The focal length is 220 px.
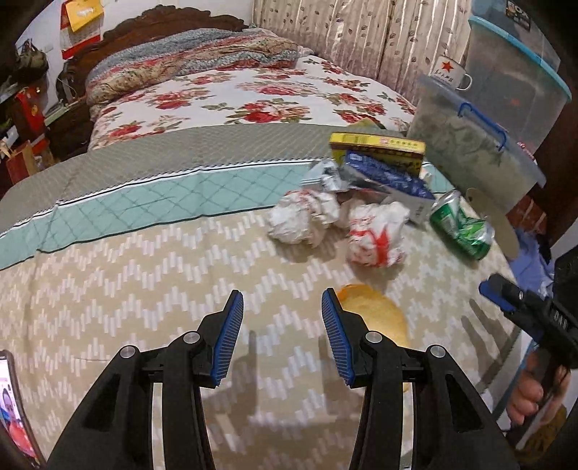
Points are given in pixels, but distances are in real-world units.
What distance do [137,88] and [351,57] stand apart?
1.305 meters

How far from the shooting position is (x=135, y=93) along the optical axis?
709 mm

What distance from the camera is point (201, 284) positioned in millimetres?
170

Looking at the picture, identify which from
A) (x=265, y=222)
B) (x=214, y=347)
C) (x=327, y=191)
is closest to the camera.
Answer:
(x=214, y=347)

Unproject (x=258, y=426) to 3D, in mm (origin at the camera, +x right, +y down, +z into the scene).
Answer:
(-17, 125, 113)

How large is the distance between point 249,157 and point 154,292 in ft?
0.708

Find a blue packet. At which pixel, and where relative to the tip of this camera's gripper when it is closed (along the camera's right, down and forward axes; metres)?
(389,176), offset (0.120, -0.110, 0.092)

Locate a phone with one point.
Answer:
[13, 416]

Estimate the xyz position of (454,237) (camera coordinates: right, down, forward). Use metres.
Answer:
(0.218, -0.007, 0.222)

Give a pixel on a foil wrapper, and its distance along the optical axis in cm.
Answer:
(326,175), 17.6 cm

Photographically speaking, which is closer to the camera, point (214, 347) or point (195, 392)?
point (195, 392)

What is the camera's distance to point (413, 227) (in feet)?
0.827

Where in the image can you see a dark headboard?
(163,28)

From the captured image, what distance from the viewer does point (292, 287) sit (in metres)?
0.181

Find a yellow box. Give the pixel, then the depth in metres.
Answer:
[375,148], 0.231 metres

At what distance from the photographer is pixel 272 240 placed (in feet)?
0.680

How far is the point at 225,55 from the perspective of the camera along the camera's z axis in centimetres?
92.6

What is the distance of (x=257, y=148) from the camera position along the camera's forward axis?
1.012 ft

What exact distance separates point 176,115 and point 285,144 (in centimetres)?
43.5

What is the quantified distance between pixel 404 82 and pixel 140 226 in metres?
1.414

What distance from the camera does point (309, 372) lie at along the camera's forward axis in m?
0.141

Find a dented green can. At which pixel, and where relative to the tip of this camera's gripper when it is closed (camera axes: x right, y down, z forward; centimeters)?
(462, 224), offset (26.1, -6.2, 11.6)

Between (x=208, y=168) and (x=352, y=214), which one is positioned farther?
(x=208, y=168)
